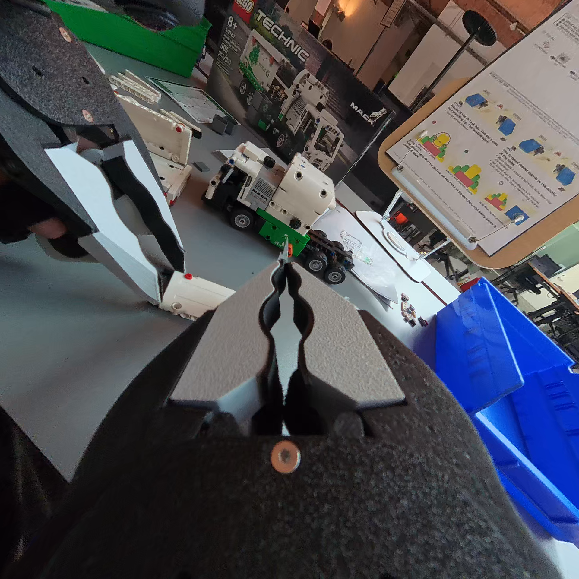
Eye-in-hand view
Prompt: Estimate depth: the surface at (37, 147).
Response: Roughly 110 millimetres.

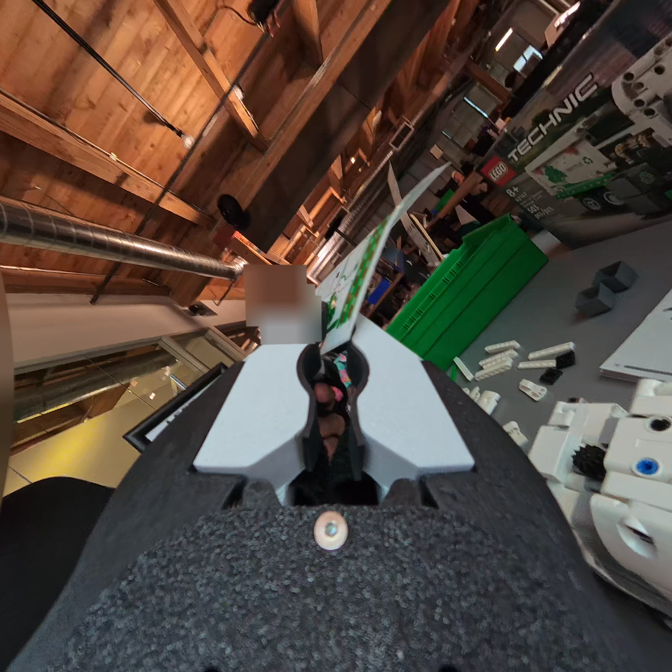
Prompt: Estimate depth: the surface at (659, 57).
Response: Roughly 207 millimetres.

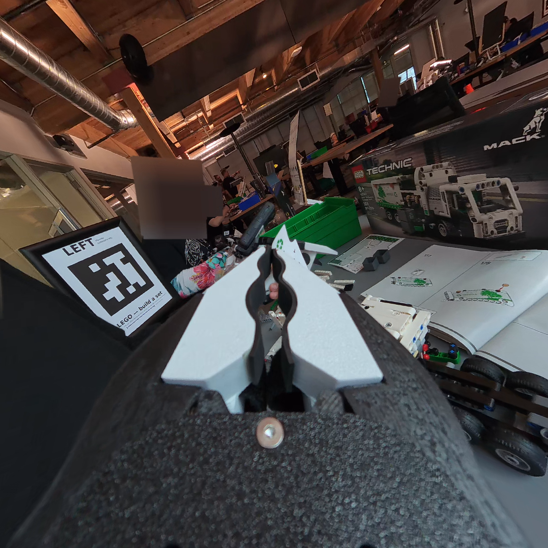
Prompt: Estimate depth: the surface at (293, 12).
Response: Roughly 3299 millimetres.

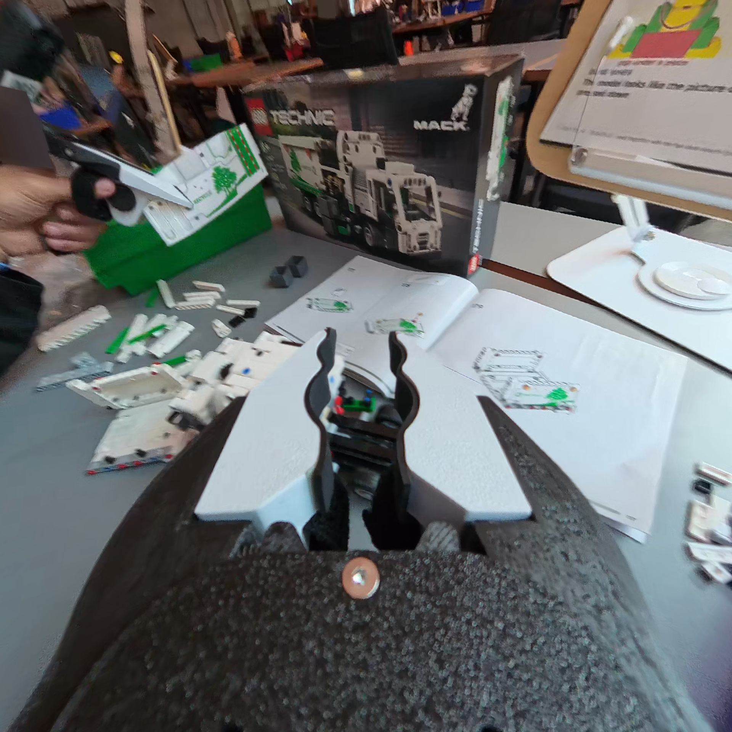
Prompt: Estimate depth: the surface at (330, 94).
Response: Roughly 334 millimetres.

